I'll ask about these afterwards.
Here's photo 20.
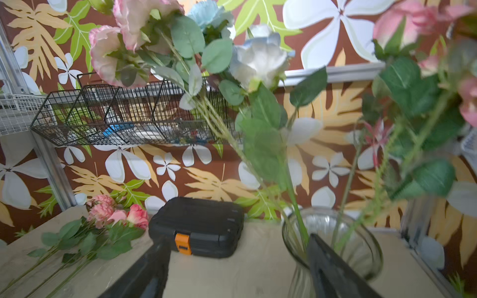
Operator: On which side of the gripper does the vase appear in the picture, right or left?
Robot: right
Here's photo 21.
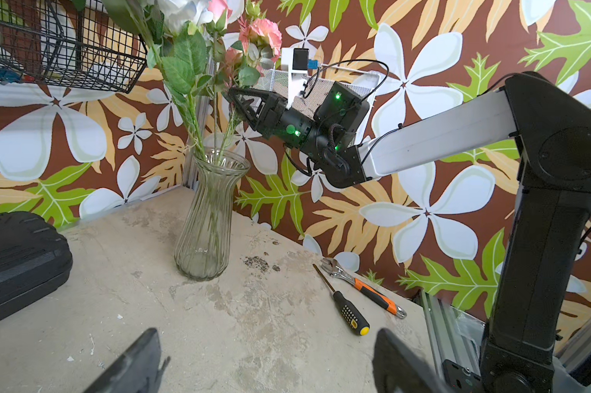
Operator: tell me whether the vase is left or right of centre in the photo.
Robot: left
